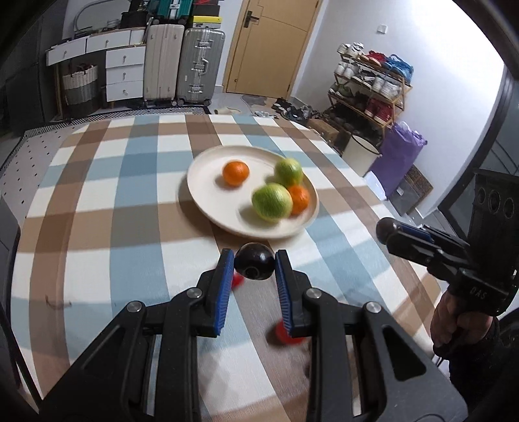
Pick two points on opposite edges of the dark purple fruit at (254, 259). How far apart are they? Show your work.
True size ≈ 2.5 cm
Edges: (254, 242), (254, 280)
Size in the image = 280 − 242 = 38 px
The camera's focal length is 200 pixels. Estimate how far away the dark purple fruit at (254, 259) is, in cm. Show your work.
Depth = focal length × true size / size in the image = 200 × 2.5 / 38 = 13.2 cm
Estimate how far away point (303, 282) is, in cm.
8.7
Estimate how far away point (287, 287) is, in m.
0.083
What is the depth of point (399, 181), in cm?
119.0
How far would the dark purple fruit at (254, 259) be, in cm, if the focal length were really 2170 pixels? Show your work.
Depth = focal length × true size / size in the image = 2170 × 2.5 / 38 = 142.8 cm
